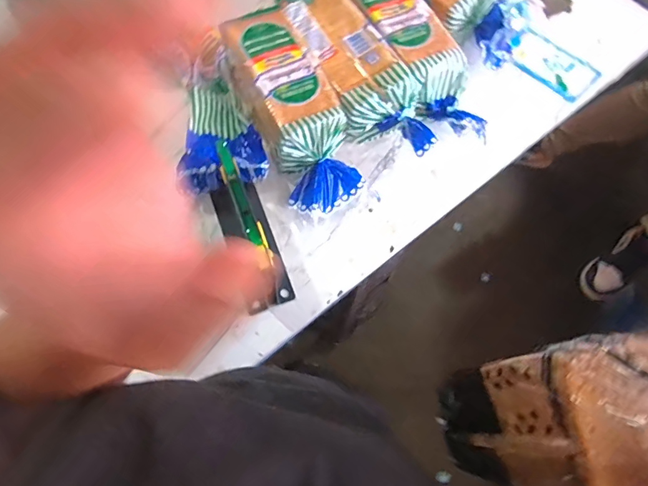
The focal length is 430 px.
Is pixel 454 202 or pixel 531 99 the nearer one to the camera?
pixel 454 202

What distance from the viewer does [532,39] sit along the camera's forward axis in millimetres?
879

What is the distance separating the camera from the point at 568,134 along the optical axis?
1530 mm

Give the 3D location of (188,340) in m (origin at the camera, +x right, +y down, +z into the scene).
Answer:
(-0.039, 0.028, 0.125)

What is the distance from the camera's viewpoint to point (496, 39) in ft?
2.472

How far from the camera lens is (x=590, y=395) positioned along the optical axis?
0.942 feet

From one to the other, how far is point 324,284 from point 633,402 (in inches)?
16.80

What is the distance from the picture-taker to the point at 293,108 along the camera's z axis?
25.80 inches

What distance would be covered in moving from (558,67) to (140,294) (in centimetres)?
97.8

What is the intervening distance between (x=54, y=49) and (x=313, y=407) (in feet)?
2.194

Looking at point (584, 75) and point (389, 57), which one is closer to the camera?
point (389, 57)

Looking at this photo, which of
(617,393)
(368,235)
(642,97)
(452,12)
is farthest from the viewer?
(642,97)

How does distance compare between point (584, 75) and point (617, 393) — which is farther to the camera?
point (584, 75)

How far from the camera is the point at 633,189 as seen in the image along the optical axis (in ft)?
4.547

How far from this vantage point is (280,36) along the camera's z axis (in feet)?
2.308

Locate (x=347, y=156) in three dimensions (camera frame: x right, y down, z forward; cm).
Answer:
(4.0, -14.9, 74.1)

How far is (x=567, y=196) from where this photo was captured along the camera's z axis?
1541 millimetres

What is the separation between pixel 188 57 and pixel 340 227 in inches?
16.52

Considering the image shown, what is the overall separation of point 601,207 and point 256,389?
152.9 centimetres

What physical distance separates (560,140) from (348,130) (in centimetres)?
119.0

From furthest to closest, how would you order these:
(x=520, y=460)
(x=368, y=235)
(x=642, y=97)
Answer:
(x=642, y=97)
(x=368, y=235)
(x=520, y=460)

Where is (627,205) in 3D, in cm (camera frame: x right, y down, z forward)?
(98.6, -12.3, 139.5)

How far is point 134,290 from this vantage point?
0.382 ft
